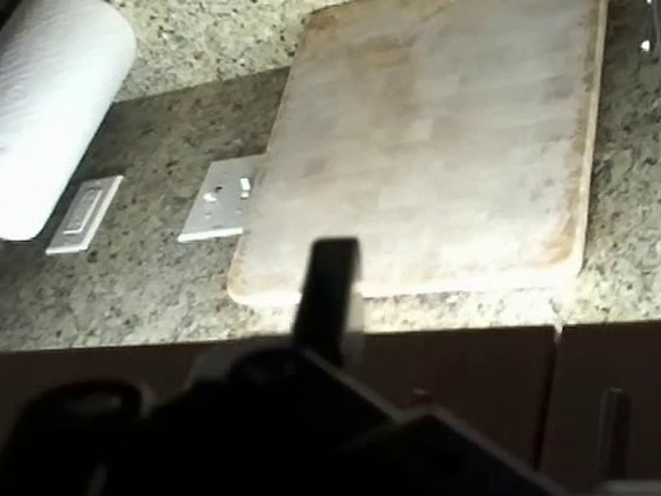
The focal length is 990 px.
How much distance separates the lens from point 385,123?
101.4cm

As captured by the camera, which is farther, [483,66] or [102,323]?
[102,323]

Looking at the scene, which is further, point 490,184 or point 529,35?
point 529,35

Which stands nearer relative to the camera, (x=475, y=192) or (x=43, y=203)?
(x=475, y=192)

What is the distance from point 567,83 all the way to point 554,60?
36 mm

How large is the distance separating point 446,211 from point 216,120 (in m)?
0.468

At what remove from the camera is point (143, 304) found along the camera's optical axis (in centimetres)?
114.4

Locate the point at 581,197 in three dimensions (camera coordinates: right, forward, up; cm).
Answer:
(21.7, 83.6, 4.3)

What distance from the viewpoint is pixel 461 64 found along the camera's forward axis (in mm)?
997

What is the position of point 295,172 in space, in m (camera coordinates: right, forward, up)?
(-0.036, 1.056, 0.081)

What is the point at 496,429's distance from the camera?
0.442 m

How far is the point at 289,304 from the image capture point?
98.5cm

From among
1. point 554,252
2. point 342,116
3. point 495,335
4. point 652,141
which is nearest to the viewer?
point 495,335

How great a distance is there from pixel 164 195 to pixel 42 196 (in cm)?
13.8

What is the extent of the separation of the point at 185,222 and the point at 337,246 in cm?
105.2

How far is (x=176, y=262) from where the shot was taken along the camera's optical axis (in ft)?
3.789

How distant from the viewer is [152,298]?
1141 millimetres

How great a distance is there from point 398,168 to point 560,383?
1.823 feet

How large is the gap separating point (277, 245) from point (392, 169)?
14.2 centimetres

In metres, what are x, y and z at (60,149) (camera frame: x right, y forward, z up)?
(-0.316, 1.216, 0.119)

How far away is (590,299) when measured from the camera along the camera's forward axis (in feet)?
2.711

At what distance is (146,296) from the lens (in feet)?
3.763

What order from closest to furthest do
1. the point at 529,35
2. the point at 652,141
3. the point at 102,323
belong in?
the point at 652,141 → the point at 529,35 → the point at 102,323
